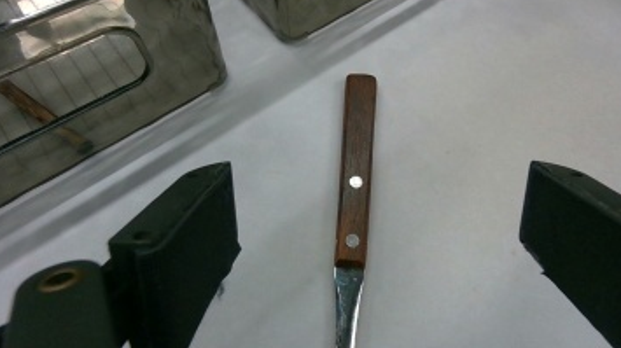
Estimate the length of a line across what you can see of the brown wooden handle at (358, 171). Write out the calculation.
Physical size ~ 1.3 cm
Edge pixels: (342, 170), (370, 172)
Apparent size = sqrt((370 - 342)**2 + (172 - 170)**2) = 28 px
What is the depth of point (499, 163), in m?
0.19
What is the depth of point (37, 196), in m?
0.17
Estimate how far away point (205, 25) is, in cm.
16.2
